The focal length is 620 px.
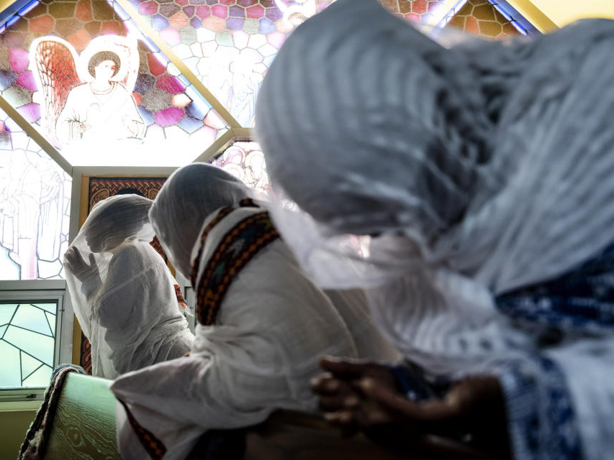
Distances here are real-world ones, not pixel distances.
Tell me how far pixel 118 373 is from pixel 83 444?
1.91ft

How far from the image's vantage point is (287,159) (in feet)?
2.99

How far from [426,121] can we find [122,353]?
2.21 meters

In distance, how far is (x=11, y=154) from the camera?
4.53 metres

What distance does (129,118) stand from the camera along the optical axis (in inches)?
181

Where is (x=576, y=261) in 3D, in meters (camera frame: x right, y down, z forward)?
(0.36, 0.04, 0.81)

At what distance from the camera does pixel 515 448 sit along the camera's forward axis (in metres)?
0.73

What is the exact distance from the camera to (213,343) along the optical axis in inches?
62.5

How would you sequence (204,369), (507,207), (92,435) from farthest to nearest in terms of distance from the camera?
(92,435) > (204,369) > (507,207)

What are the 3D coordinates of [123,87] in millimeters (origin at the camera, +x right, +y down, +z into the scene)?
(-1353, -1054, 4587)

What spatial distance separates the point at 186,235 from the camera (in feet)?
6.21

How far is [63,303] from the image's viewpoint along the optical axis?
4.33 metres

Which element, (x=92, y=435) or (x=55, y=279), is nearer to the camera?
(x=92, y=435)

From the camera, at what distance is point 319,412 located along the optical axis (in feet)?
4.42

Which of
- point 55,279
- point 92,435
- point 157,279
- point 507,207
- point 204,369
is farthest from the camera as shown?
point 55,279

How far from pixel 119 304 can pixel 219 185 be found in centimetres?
111

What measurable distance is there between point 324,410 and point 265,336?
0.53 metres

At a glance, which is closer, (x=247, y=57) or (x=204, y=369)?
(x=204, y=369)

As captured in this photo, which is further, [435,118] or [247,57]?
[247,57]

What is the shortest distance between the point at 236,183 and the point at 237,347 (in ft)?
1.93

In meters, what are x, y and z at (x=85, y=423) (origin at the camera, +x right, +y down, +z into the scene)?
(-0.77, 0.67, 2.15)

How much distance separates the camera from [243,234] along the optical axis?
1622 millimetres

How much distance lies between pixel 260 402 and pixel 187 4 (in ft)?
12.8
